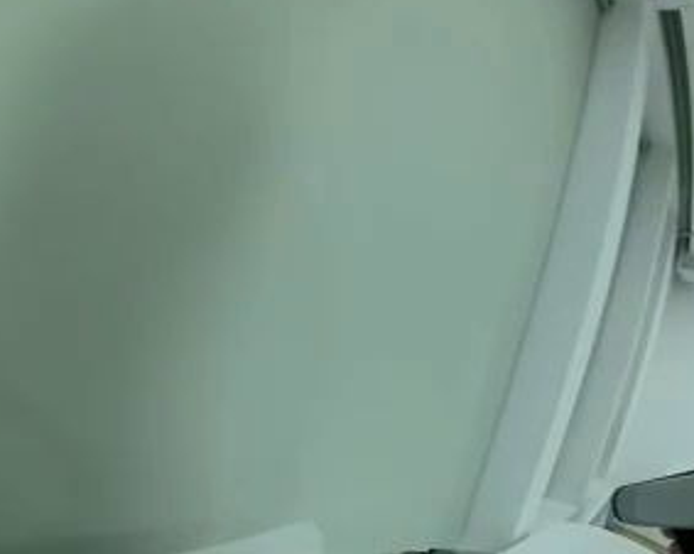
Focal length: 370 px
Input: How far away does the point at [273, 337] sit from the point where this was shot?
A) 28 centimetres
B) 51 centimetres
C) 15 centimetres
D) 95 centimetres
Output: B
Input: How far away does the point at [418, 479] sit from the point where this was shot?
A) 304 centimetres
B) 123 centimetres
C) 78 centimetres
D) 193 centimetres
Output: C
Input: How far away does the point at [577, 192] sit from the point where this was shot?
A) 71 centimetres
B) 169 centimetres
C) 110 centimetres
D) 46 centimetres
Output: C
